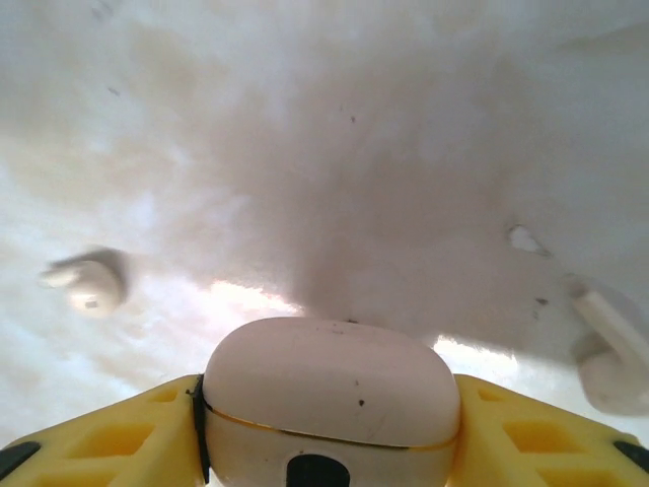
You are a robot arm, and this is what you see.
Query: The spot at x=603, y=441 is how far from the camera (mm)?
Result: 63
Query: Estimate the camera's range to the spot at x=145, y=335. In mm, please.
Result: 137
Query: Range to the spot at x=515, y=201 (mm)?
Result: 96
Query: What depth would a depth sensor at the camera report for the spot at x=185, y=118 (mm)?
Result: 111
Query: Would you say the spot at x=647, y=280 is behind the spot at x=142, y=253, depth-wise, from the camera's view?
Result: No
